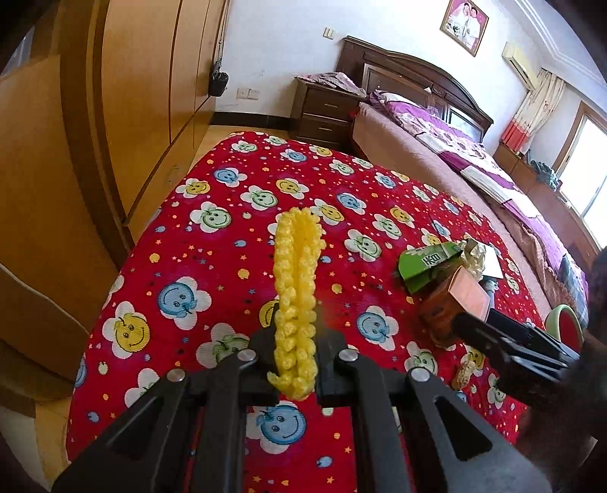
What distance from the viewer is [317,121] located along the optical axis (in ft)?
4.901

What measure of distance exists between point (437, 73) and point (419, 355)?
249.4 centimetres

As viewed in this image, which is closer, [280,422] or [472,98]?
[280,422]

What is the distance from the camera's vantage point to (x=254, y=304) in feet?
0.522

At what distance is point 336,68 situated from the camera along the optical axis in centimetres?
144.2

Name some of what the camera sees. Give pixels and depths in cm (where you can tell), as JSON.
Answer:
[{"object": "green-rimmed red basin", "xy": [566, 326]}, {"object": "green carton", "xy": [428, 261], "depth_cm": 19.2}, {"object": "red smiley-flower tablecloth", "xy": [212, 265], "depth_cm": 17.1}, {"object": "yellow foam fruit net", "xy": [297, 295]}]

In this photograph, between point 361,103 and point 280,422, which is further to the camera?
point 361,103

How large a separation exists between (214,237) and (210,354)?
0.099 meters

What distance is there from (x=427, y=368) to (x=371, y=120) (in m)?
1.530

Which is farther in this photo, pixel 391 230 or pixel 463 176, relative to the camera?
pixel 463 176

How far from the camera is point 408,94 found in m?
1.544

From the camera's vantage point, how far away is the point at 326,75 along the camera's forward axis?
1.393 metres

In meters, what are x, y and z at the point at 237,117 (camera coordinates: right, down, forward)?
(-0.523, -1.095, 1.647)

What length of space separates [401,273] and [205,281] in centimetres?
17.0

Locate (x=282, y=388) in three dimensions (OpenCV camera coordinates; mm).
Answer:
(-6, 46, 69)

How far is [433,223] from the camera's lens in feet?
0.982

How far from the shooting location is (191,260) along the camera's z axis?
16.8 centimetres

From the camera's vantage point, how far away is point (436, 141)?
1.104 m
